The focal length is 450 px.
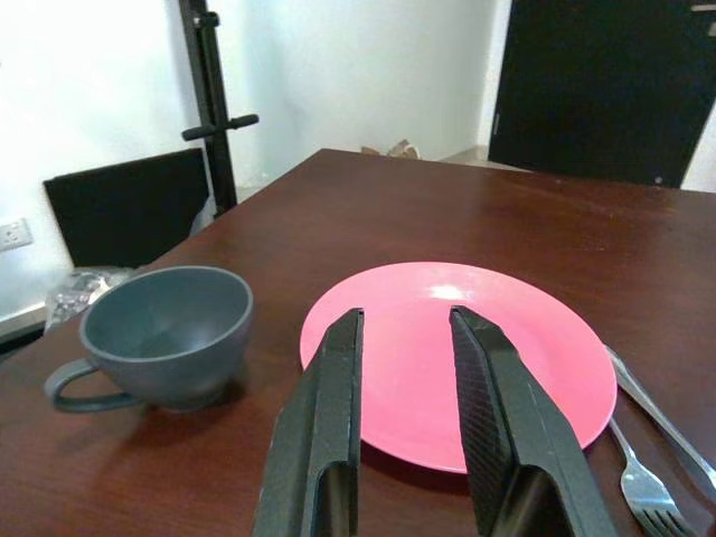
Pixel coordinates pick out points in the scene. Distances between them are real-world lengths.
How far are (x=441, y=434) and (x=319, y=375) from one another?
0.215 metres

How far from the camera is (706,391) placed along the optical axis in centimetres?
31.1

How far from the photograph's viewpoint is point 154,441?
0.269 metres

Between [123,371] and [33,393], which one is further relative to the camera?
[33,393]

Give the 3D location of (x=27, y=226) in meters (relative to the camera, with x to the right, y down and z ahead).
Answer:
(-0.793, -0.090, 1.048)

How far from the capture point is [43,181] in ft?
3.384

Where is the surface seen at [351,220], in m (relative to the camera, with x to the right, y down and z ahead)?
(-0.009, -0.053, 0.552)

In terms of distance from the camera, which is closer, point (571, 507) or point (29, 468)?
point (571, 507)

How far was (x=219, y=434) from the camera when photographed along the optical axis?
0.901 ft

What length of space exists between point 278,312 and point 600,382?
0.250 meters

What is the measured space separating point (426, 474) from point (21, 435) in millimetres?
247

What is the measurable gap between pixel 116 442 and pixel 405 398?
0.596 ft

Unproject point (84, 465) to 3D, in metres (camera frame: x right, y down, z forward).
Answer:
(-0.159, 0.117, 0.254)

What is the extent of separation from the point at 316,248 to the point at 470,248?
171 mm

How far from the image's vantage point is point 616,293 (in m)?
0.419

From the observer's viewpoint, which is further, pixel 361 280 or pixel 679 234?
pixel 679 234

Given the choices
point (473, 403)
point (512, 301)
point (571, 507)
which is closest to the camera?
point (571, 507)

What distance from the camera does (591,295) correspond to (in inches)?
16.33

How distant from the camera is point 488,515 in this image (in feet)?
0.238

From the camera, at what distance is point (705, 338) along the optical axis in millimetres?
362

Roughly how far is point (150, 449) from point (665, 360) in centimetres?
36.9

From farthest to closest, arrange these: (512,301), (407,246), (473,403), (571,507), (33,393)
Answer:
(407,246) → (512,301) → (33,393) → (473,403) → (571,507)

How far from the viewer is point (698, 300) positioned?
40.9 centimetres
